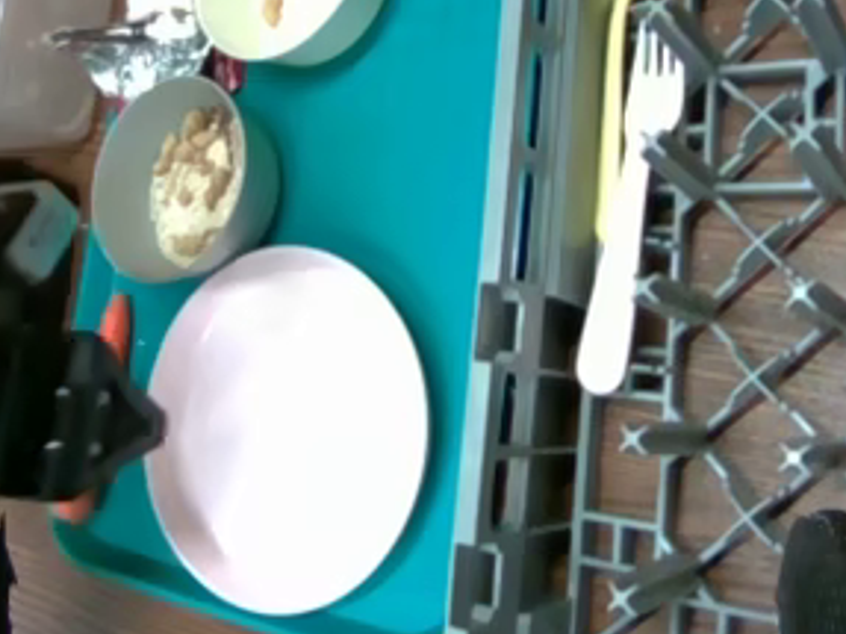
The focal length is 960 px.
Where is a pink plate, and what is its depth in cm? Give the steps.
Pixel: (287, 464)
Opposite edges: (285, 249), (285, 611)
Span in pixels = 611 - 249 = 362 px
Actual span: about 18.4 cm
Depth = focal length * actual span / span in pixels = 960 * 18.4 / 362 = 48.8 cm
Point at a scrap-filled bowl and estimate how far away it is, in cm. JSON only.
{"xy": [187, 178], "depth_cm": 57.7}
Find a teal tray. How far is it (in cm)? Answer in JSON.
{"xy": [378, 119], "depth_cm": 52.4}
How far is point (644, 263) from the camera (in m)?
0.40
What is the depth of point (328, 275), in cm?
50.3
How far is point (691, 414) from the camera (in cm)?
39.8
